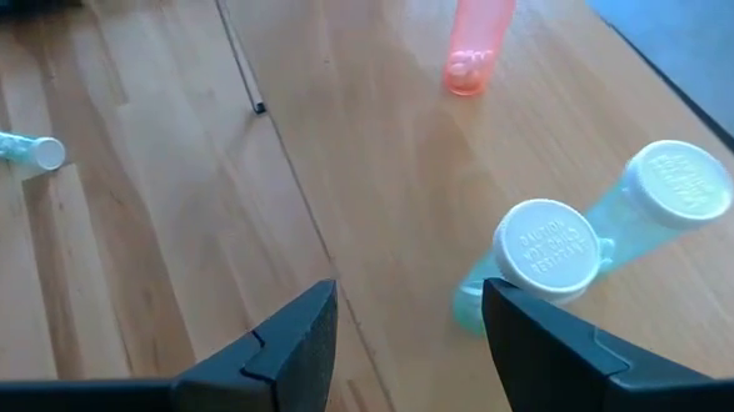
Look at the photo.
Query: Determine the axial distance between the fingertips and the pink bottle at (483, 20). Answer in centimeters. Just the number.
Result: 9.1
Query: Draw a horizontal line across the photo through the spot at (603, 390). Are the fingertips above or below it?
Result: above
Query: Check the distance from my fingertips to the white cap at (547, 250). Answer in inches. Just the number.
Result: 1.4
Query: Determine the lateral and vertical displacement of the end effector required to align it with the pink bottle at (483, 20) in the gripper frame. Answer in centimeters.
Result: 3.3 to the right; 7.6 up
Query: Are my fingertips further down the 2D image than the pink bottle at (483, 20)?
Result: yes
